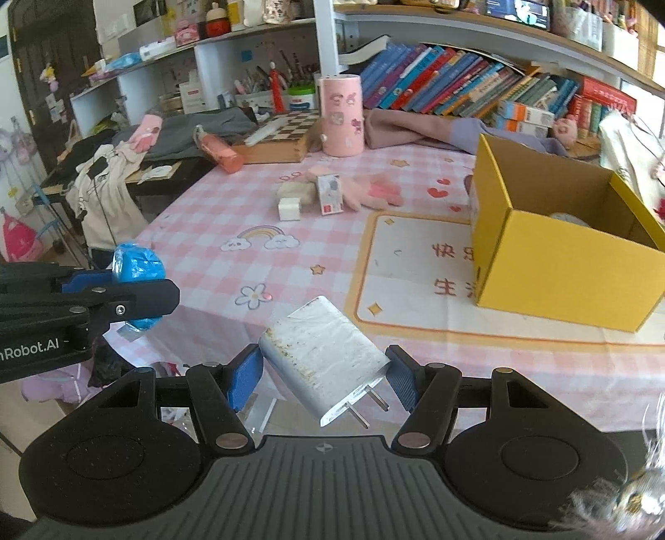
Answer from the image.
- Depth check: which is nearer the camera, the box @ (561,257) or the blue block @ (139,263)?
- the blue block
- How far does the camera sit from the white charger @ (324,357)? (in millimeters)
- ~119 mm
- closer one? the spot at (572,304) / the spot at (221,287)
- the spot at (572,304)
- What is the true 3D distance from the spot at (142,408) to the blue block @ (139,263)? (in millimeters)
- ~94 mm
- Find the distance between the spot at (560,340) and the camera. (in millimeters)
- ~242 mm
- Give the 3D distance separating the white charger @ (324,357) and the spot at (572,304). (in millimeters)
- ~279 mm
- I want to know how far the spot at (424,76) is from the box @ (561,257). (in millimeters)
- ~632 mm
